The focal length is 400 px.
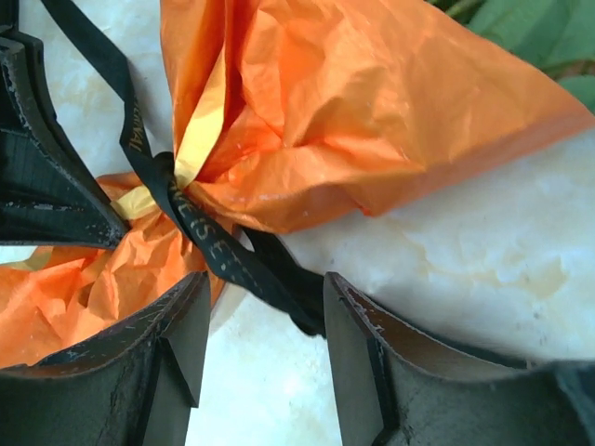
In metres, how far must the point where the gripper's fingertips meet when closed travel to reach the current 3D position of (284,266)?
0.070

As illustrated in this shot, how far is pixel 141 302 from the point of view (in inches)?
8.30

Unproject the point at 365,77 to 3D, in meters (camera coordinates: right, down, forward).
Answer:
(0.021, -0.046, 0.128)

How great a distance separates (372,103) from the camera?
0.433 feet

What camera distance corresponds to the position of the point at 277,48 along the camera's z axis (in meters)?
0.143

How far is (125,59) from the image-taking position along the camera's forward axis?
29.3 centimetres

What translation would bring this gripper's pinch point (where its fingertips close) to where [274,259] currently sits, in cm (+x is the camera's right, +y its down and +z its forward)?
(0.0, -0.1, 7.1)

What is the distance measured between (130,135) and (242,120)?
9.3cm

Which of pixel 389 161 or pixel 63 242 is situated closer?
pixel 389 161

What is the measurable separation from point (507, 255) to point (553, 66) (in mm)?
84

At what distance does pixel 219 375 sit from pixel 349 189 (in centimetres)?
14.8

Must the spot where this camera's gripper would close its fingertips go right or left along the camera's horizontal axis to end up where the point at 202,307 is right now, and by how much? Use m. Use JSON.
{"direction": "left", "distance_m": 0.018}

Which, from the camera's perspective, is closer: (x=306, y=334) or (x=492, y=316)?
(x=492, y=316)

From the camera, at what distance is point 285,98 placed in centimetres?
15.2

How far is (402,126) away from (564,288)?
119mm

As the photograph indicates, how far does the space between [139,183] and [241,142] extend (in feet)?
0.294

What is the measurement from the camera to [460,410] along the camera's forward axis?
0.157 feet

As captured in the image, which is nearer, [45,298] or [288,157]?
[288,157]

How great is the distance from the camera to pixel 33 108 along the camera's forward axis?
0.601ft

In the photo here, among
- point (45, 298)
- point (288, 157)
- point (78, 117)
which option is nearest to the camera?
point (288, 157)

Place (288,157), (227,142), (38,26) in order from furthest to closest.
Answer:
(38,26) > (227,142) > (288,157)

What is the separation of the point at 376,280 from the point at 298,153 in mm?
95

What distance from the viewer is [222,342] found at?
0.234m

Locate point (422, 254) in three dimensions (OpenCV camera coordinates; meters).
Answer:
(0.063, 0.016, 0.207)

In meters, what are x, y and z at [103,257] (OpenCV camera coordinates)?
(-0.114, 0.021, 0.230)

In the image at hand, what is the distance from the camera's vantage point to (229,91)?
0.181 meters

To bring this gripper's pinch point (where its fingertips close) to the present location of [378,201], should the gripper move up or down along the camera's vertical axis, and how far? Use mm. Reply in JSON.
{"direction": "up", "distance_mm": 30}
